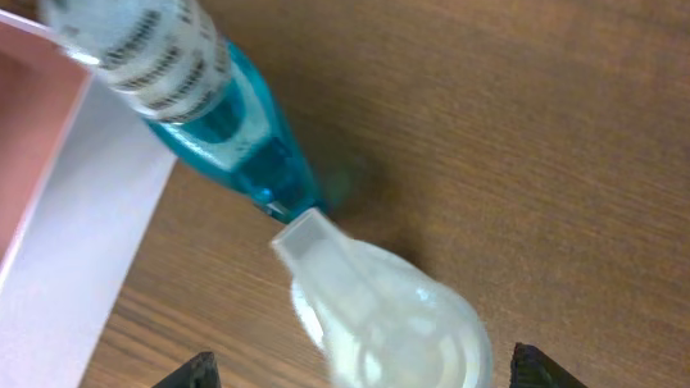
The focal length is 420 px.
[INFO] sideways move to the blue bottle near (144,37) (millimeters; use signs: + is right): -44
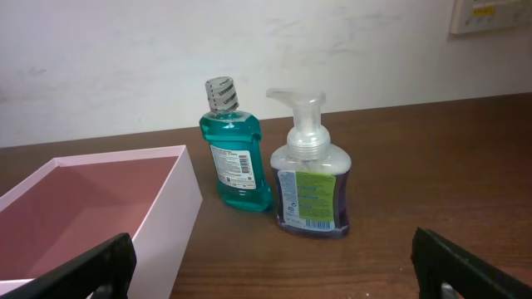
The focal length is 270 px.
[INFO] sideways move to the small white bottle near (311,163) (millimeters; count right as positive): +45
